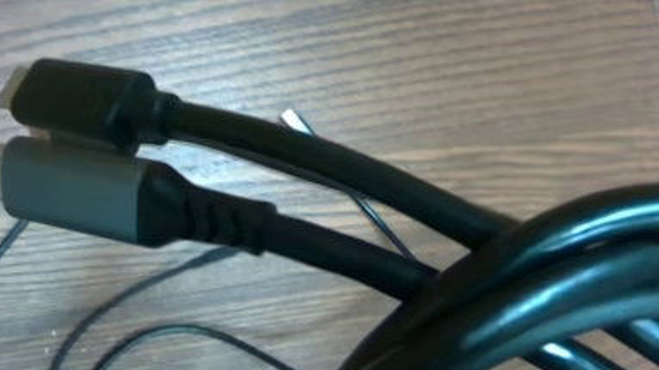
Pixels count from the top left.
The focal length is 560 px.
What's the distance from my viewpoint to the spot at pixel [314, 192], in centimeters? 37.1 cm
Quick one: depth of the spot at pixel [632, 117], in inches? 18.4 in
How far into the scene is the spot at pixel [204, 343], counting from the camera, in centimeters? 33.8 cm
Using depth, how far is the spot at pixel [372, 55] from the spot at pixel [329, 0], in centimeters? 4.7 cm
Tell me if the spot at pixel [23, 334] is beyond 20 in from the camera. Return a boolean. false
